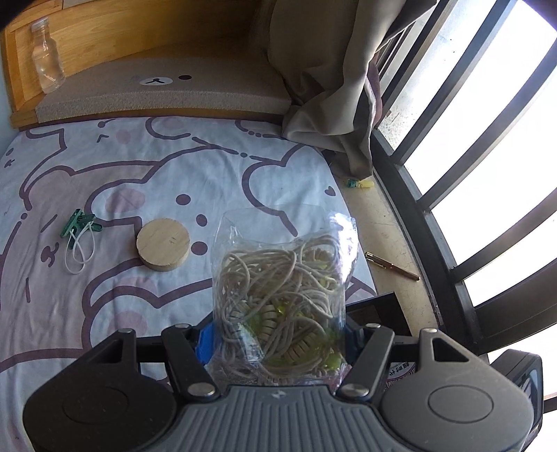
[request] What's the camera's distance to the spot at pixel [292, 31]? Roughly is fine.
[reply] I'd estimate 442 mm.
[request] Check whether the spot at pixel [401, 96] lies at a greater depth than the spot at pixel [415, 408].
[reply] yes
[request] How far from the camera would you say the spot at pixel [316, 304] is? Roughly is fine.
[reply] It's roughly 117 mm from the lens.
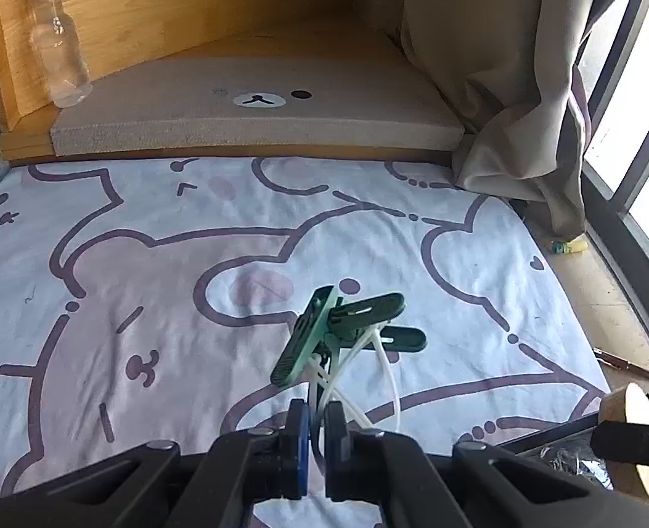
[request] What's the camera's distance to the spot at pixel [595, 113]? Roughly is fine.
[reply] I'd estimate 576 mm.
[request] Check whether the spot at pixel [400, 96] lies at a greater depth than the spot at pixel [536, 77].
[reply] yes
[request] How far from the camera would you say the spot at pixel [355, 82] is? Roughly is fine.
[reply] It's roughly 640 mm from the lens.
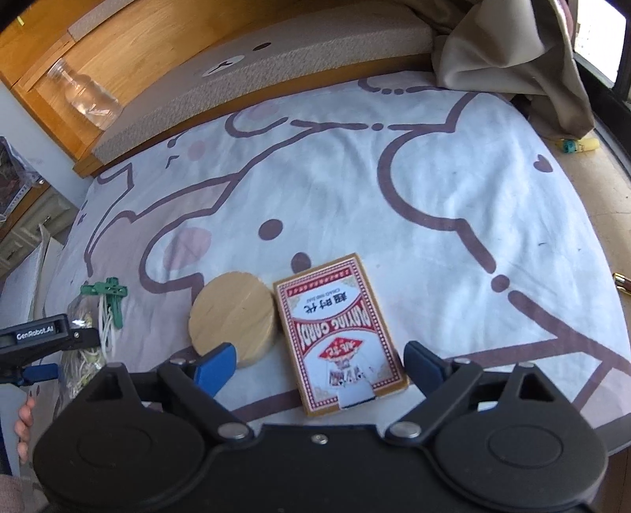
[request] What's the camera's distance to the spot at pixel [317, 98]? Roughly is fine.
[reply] I'd estimate 309 mm.
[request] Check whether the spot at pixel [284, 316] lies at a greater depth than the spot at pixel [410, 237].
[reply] no
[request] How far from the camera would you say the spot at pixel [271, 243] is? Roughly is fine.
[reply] It's roughly 222 mm from the lens.
